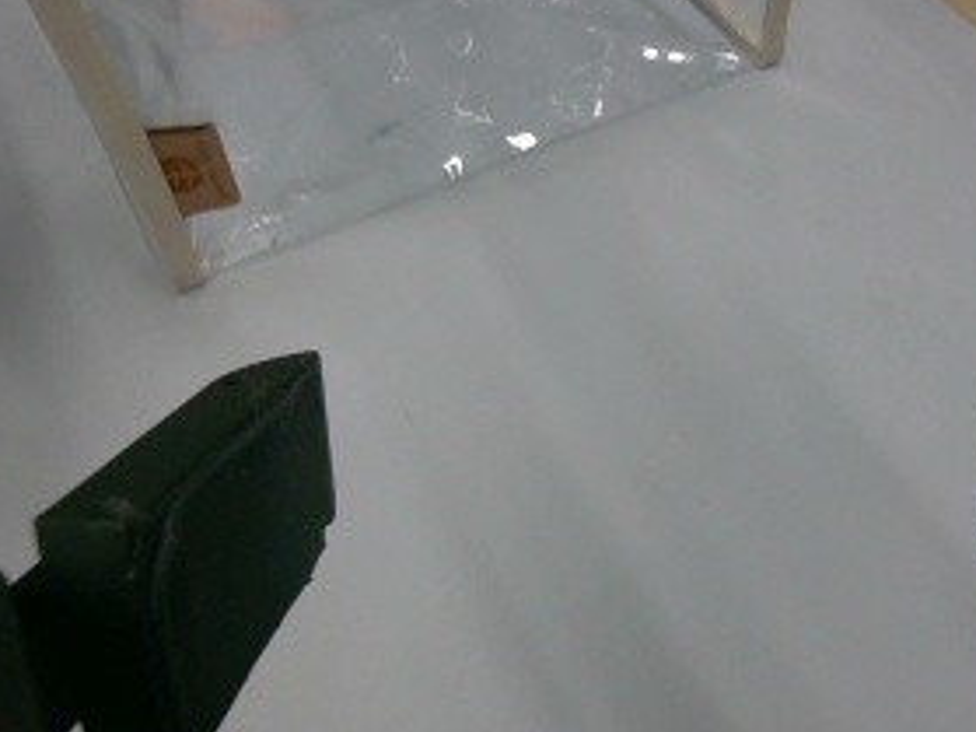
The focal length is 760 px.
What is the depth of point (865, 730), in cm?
19.6
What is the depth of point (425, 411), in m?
0.23
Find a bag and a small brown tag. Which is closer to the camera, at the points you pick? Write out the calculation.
Bag: pixel (432, 64), depth ≈ 31.0 cm
Small brown tag: pixel (190, 169), depth ≈ 21.9 cm
Depths: 21.9 < 31.0
Closer to the camera: small brown tag
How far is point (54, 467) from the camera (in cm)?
21.7
